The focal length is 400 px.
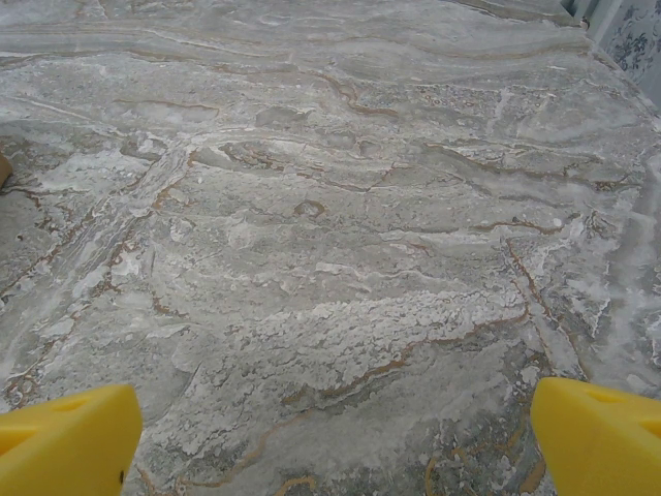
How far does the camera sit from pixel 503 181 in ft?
0.71

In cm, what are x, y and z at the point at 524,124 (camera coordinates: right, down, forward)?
(12.0, -7.7, 24.9)

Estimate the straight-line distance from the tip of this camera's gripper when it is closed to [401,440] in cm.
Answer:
5.9

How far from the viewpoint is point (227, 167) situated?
21.8 centimetres

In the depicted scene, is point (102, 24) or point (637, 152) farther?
point (102, 24)

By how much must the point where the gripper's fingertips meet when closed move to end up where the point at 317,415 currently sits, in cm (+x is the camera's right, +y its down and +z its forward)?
(-0.6, 2.4, 4.9)

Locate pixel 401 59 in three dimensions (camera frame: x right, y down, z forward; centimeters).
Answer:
(5.0, -13.8, 29.2)

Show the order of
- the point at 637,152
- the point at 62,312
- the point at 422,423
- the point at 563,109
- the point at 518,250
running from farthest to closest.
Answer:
the point at 563,109
the point at 637,152
the point at 518,250
the point at 62,312
the point at 422,423

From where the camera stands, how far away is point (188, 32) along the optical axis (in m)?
0.31

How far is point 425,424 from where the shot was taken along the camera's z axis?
0.14 metres

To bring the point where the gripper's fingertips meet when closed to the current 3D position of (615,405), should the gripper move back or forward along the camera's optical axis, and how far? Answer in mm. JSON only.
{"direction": "back", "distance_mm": 18}

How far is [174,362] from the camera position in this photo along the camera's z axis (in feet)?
0.50

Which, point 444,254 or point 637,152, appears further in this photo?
point 637,152

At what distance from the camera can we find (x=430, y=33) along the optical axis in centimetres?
31.7

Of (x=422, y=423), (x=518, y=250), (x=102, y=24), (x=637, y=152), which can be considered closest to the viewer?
(x=422, y=423)

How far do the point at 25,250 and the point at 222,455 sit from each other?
13.3 cm

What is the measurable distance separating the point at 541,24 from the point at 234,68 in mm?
257

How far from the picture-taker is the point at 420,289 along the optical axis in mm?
175

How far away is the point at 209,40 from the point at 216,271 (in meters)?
0.21

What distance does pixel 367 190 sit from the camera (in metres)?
0.21

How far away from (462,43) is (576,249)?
0.652ft

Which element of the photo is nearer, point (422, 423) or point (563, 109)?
point (422, 423)

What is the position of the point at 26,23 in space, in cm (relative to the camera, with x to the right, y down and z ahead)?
(-23.6, -17.4, 31.0)

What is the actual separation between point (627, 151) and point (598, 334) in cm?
13.4

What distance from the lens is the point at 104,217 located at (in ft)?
0.64

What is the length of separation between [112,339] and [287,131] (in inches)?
5.72

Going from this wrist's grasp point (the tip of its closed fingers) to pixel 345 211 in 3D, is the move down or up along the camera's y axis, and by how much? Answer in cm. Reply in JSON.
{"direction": "up", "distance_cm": 5.4}
